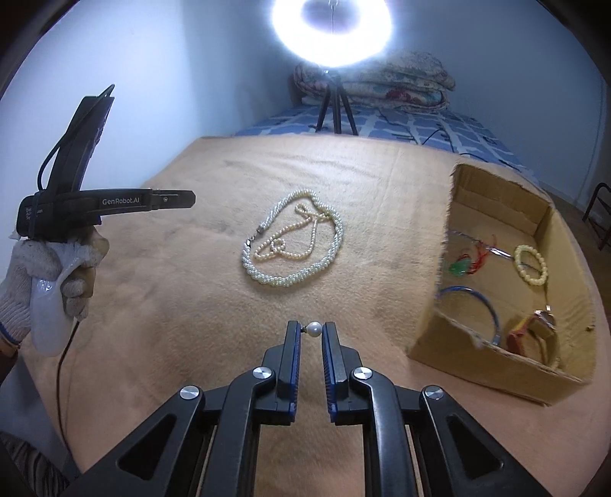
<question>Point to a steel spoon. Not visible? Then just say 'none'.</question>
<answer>none</answer>
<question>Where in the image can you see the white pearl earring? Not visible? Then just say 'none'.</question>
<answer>314,329</answer>
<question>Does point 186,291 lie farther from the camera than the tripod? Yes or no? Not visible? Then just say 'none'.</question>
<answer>no</answer>
